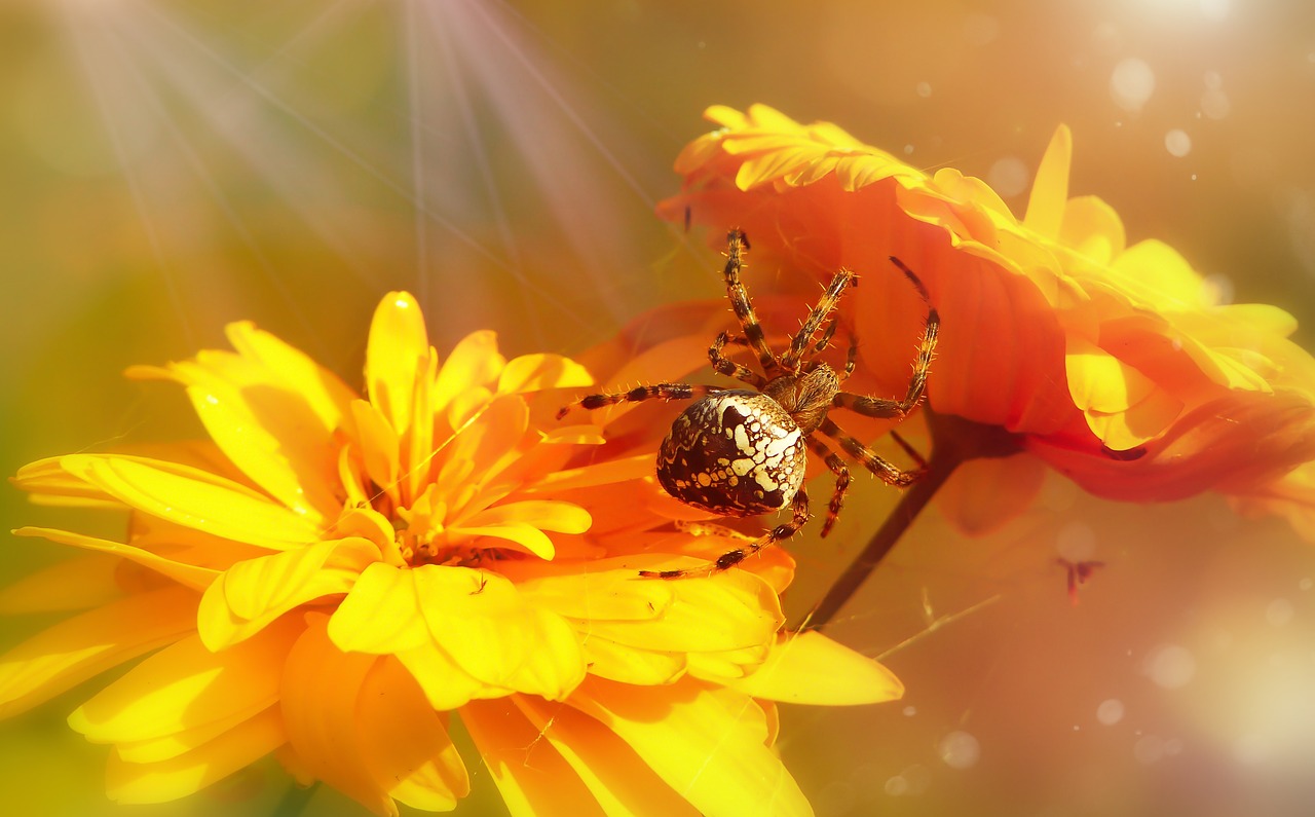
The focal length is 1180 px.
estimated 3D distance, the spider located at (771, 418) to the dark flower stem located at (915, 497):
1.4 centimeters
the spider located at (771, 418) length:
2.7 centimeters
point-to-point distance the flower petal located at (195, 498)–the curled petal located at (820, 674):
3.9 centimeters
